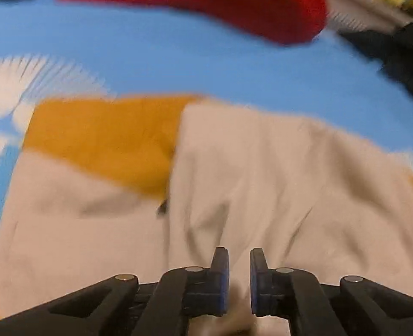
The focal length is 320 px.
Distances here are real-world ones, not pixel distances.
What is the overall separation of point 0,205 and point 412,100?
865 millimetres

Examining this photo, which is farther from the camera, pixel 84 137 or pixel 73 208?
pixel 84 137

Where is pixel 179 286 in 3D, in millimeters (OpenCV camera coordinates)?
(-9, 35, 90)

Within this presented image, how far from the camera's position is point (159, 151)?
0.29m

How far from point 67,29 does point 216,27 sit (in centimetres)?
28.9

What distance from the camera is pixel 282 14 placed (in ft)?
1.87

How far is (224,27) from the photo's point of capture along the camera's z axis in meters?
0.60

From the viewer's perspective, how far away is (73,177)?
0.22 meters

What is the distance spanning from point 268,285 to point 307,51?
65.7cm

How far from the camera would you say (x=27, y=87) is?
336 millimetres

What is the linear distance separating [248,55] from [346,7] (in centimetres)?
75.8

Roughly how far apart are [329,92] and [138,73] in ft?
1.12

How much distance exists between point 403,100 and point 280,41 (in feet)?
1.14

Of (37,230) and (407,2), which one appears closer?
(37,230)

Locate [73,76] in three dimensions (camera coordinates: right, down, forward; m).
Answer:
(-0.174, -0.118, 0.375)

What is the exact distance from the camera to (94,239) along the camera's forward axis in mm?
201

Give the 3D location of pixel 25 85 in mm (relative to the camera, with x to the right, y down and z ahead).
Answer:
(-227, -102, 339)

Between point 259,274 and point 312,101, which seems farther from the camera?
point 312,101

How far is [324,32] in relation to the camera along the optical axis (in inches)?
32.38

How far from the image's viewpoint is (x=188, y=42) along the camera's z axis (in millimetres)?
515

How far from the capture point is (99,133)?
0.28 metres

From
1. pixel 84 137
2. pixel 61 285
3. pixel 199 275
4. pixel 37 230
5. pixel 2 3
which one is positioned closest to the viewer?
pixel 199 275

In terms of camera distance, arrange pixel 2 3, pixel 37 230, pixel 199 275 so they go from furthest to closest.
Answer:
1. pixel 2 3
2. pixel 37 230
3. pixel 199 275
